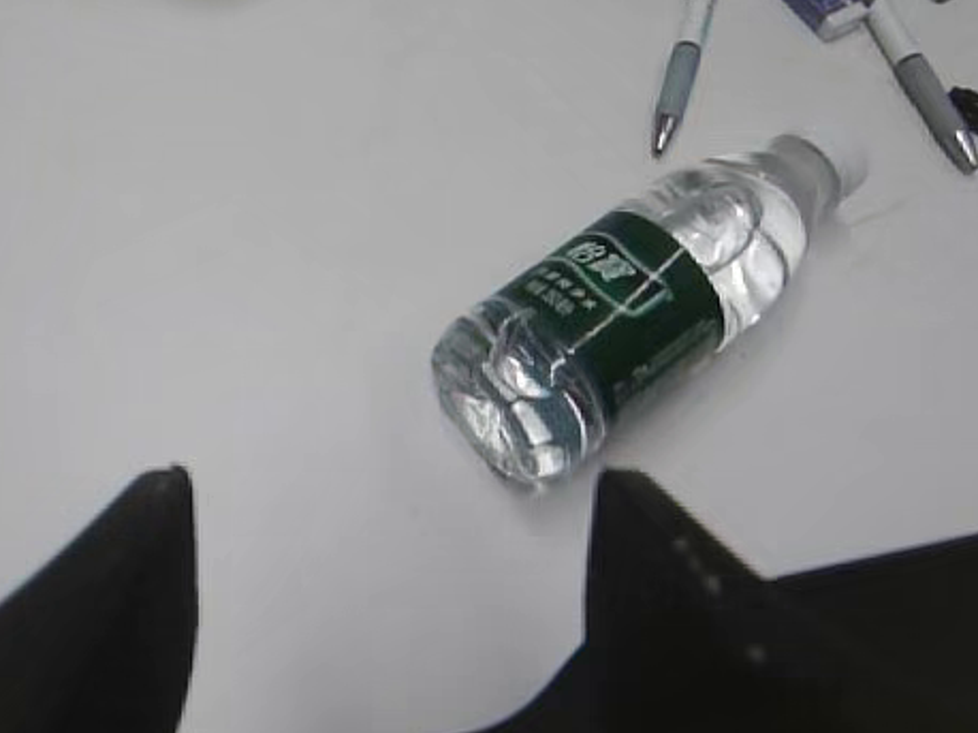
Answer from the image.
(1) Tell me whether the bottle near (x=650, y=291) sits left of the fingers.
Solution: No
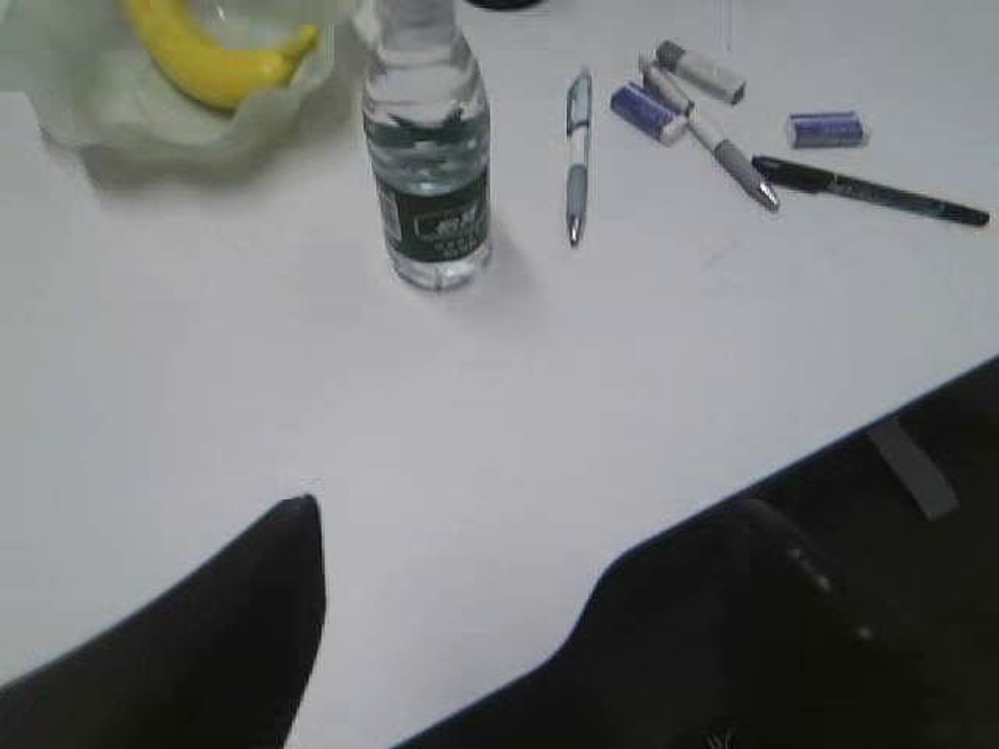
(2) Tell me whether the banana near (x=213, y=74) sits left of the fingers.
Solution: Yes
